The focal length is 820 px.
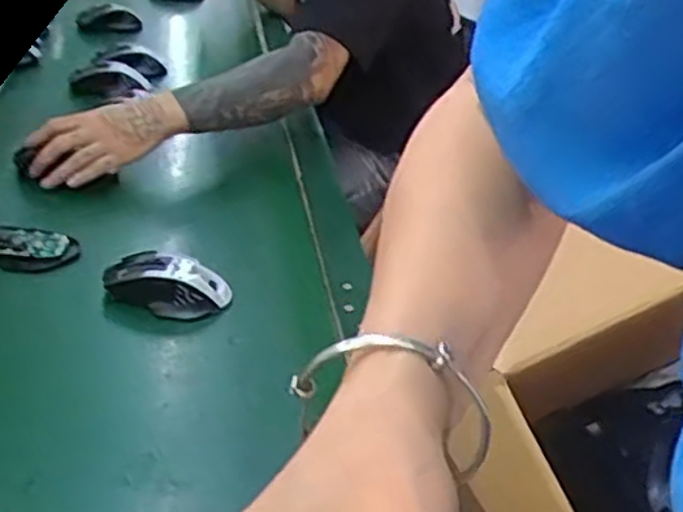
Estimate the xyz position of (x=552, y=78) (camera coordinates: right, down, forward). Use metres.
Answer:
(0.058, -0.049, 0.227)

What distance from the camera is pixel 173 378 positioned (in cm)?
66.9

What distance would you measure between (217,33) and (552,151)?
5.460 ft

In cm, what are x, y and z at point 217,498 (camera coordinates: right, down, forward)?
(-8.6, 16.9, 57.3)

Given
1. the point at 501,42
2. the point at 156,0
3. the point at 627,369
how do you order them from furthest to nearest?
the point at 156,0 → the point at 627,369 → the point at 501,42

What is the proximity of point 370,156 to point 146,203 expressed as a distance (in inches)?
22.48

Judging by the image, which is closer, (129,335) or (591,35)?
(591,35)

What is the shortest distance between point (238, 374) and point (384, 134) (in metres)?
0.86

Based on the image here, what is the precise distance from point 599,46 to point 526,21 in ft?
0.16

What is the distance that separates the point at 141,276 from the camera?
2.442 feet

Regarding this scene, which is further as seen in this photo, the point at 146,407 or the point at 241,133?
the point at 241,133

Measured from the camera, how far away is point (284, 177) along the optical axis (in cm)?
110.9

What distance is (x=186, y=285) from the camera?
746mm

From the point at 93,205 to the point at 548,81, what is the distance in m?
0.78

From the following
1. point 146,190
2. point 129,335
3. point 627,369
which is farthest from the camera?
point 146,190

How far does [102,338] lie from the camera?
0.73 metres

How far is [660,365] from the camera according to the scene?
0.84 m

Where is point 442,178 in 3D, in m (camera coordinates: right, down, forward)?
(0.039, -0.029, 0.311)

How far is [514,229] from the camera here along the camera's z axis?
0.31 meters

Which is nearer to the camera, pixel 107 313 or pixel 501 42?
pixel 501 42

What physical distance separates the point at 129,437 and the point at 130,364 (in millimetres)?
98

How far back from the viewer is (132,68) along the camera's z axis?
1.23m

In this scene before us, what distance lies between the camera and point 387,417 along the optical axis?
0.711 feet
